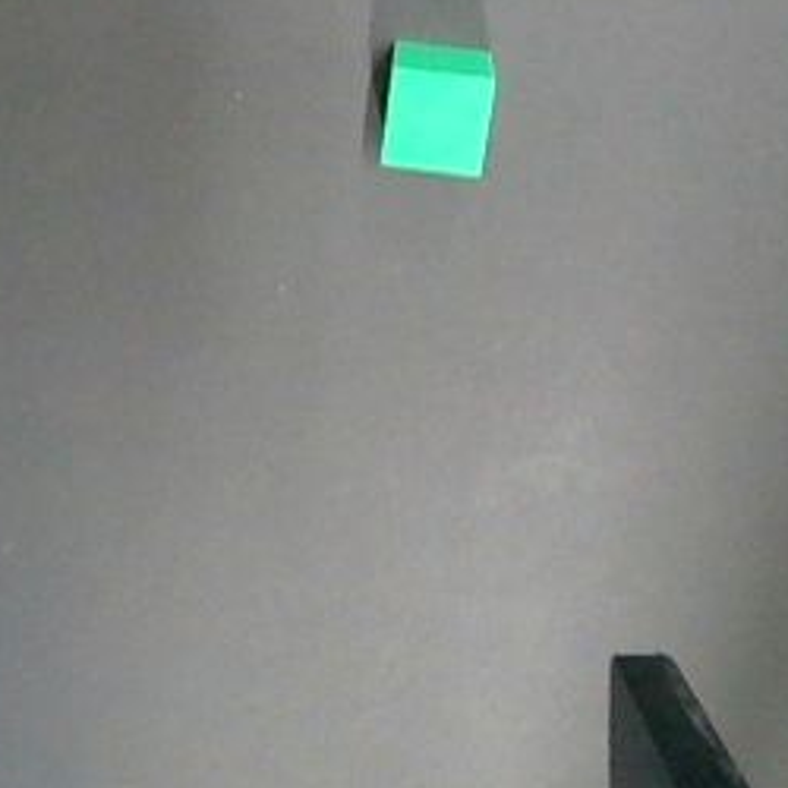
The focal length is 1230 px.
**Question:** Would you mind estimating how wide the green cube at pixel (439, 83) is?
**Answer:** I'd estimate 3.6 centimeters.

